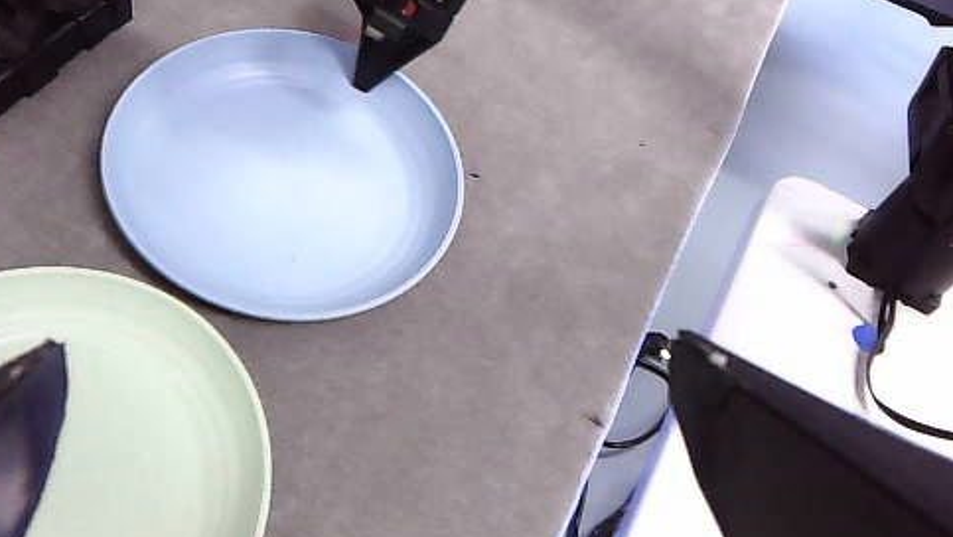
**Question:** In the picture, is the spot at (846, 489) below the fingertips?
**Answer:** Yes.

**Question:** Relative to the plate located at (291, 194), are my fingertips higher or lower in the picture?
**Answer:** Lower.

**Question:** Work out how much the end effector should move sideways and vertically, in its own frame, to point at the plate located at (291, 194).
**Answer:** 0.046 m left, 0.112 m down.

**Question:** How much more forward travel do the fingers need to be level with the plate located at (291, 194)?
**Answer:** 0.363 m.

